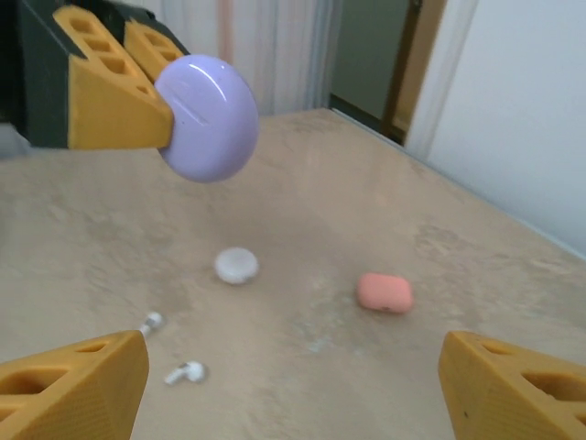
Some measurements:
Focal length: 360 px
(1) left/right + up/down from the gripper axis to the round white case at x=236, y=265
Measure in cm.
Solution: Left by 6.6 cm and down by 16.2 cm
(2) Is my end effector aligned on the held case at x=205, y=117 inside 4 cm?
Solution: Nope
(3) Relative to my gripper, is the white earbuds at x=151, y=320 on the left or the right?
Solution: Left
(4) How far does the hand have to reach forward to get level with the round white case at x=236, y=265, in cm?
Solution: 27.4 cm
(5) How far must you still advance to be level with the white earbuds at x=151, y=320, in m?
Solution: 0.201 m
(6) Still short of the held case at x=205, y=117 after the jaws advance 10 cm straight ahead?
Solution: Nope
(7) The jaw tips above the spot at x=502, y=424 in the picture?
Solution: Yep
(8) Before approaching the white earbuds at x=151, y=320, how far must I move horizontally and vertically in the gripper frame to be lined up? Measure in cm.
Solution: Left by 14.1 cm and down by 17.8 cm
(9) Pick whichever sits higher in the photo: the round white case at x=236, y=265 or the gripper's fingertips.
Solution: The round white case at x=236, y=265
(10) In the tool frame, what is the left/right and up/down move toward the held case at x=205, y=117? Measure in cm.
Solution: Left by 3.3 cm and up by 4.6 cm
